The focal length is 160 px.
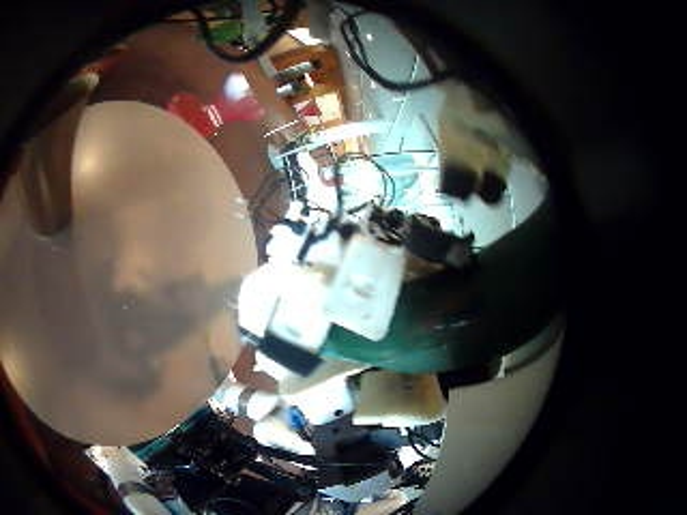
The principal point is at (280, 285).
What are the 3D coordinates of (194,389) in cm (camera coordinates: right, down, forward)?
(-22.6, 27.6, 34.6)

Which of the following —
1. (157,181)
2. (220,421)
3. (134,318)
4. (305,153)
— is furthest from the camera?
(305,153)

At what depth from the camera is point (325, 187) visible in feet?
8.146

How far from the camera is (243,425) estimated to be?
136.1 centimetres

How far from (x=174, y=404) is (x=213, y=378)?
13.5cm

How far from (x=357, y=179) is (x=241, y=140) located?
3.001m

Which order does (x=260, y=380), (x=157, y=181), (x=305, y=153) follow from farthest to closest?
(x=305, y=153) → (x=260, y=380) → (x=157, y=181)

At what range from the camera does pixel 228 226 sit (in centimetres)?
51.1

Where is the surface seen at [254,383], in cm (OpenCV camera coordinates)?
(-29.2, 112.3, 165.5)

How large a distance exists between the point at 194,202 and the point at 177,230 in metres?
0.107

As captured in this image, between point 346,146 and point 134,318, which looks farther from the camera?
point 346,146

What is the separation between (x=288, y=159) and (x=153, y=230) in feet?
11.974

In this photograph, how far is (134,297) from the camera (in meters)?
0.258

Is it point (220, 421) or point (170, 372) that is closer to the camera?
point (170, 372)

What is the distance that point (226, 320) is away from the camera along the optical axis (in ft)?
1.568

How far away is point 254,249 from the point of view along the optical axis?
62.1 cm

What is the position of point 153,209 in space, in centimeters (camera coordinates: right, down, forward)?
(-29.8, -18.0, 29.4)

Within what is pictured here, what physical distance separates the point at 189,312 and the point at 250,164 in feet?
7.828

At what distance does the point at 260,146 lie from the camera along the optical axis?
7.249ft

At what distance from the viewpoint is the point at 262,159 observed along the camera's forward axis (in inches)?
88.08

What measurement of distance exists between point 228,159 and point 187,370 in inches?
83.94

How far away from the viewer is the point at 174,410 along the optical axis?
282 mm

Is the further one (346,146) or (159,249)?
(346,146)
